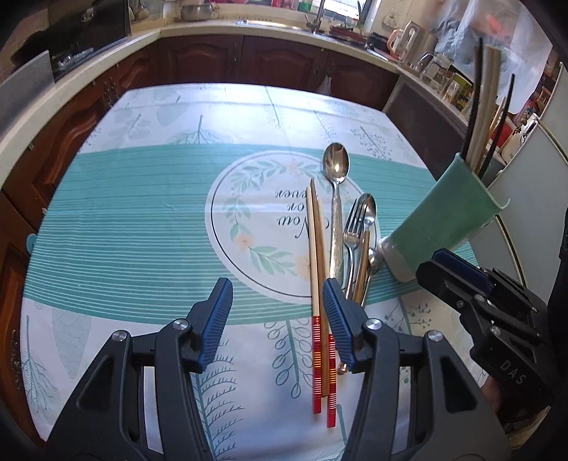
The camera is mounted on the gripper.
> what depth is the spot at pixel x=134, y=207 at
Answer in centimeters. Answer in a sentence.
Seen from the camera, the spot at pixel x=134, y=207 lies at a depth of 20.0cm.
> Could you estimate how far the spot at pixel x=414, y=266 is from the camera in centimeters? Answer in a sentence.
Seen from the camera, the spot at pixel x=414, y=266 lies at a depth of 19.4cm.
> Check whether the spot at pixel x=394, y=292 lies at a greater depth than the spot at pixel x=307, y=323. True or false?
True
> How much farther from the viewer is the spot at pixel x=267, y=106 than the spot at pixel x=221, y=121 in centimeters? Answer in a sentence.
The spot at pixel x=267, y=106 is more remote from the camera than the spot at pixel x=221, y=121 by 5.5cm.
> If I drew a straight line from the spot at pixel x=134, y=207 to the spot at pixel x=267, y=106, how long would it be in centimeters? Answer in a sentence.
The direct distance between the spot at pixel x=134, y=207 and the spot at pixel x=267, y=106 works out to 29.5cm.
